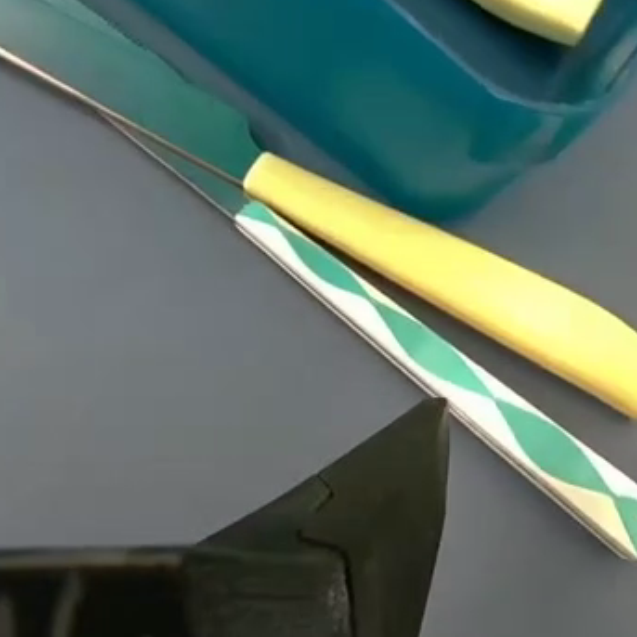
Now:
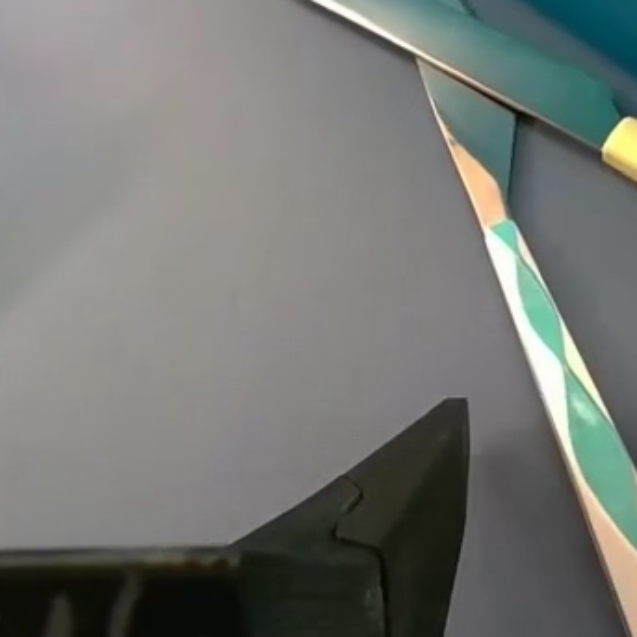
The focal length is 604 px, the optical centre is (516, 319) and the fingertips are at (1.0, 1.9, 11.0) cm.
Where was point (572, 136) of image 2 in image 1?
[213, 169]
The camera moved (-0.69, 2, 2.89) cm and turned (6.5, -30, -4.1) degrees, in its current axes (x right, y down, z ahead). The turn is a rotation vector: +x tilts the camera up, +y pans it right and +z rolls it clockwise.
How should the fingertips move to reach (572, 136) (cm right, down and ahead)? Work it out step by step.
Same point in image 1: (213, 169)
Lens distortion: small
Corrected for the turn = (213, 169) rotated by (-6.5, 30, 4.1) degrees = (561, 245)
Parallax in y = 245 - 136 = 109 px
Pixels from centre = 245 - 319 = -74 px
Depth = (focal length × move down - pixels from centre × move ahead) / parallax = (604 × 2 - (-74) × 2.89) / 109 = (1208 - (-213.86)) / 109 = 1421.86 / 109 = 13.0 cm
Right of the camera = (x - centre x) × depth / focal length = (572 - 516) × 13.0 / 604 = 1.2 cm
Down from the camera = (y - centre y) × depth / focal length = (136 - 319) × 13.0 / 604 = -3.9 cm
Offset = (right, down, depth) - fingertips = (1.2, -3.9, 13.0) - (1.0, 1.9, 11.0) = (0.2, -5.8, 2.0) cm
Between the fingers? no
